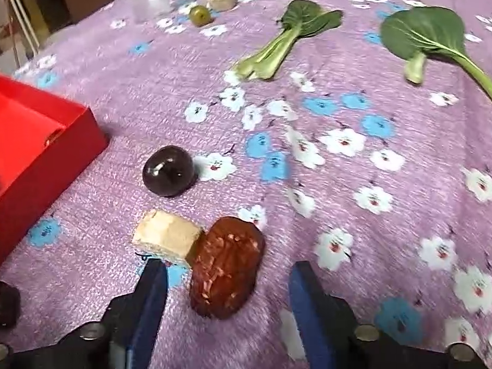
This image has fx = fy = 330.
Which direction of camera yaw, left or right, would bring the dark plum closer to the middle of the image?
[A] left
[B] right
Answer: A
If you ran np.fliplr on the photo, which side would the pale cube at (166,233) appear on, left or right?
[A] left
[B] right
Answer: B
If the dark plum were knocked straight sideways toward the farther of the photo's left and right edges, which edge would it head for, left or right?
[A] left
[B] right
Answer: B
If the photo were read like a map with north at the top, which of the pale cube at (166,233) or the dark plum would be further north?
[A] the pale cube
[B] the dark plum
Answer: B
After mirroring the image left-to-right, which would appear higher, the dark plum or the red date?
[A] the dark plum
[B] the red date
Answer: A
